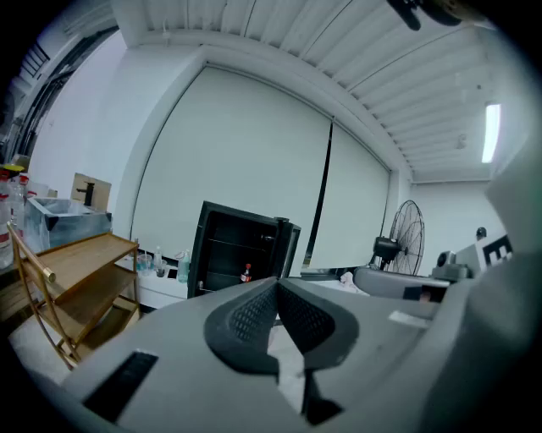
- So how far away from us is pixel [285, 112] in this picture? (Unit: metres) Reply in plain English.
- Roughly 1.23 m from the viewpoint.
- What's the camera's distance to pixel [350, 181]? (Unit: metres) Reply in plain English.
- 1.58 m.
- What is the depth value of pixel [346, 265]? (Unit: metres) Reply in plain English.
- I'd estimate 1.62 m.
- Where along the depth axis is pixel [247, 157], counting from the camera? (Unit: metres) Reply in plain English.
- 1.12 m from the camera.
- what's the real distance pixel [162, 272] to pixel [350, 181]
(Unit: metres) Reply in plain English.
- About 2.31 m apart.
- is pixel [261, 157] closer than 0.9 m to the camera
(Y/N)
- N
- Depth of pixel [316, 137] from the viewer? (Unit: metres) Reply in plain English.
- Close to 1.37 m.
